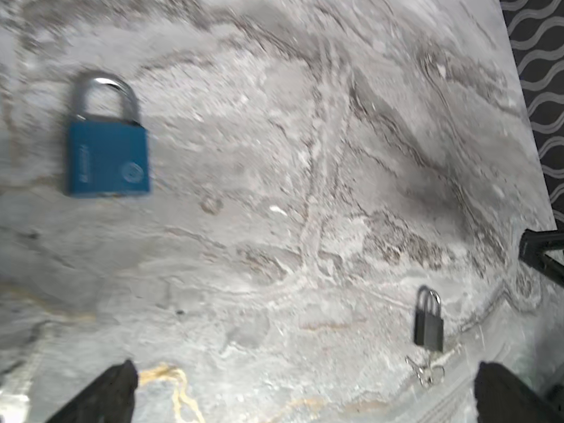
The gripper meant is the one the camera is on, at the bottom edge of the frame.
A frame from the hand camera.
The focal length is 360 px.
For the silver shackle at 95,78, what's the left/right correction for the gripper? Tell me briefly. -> Close to 11.3 cm to the left.
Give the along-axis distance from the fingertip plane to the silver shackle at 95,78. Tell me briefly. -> Roughly 13.7 cm ahead of the tips.
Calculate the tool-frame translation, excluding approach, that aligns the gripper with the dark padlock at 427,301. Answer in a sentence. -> The sideways and vertical offset from the gripper's axis to the dark padlock at 427,301 is 11.9 cm to the right and 16.1 cm down.
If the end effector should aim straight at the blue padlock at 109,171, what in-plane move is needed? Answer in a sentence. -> I'd say 9.7 cm to the left and 1.3 cm up.
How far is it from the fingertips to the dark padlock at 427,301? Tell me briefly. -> 28.0 cm away.
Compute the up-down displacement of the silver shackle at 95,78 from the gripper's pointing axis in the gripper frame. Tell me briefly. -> Should be 4.8 cm up.
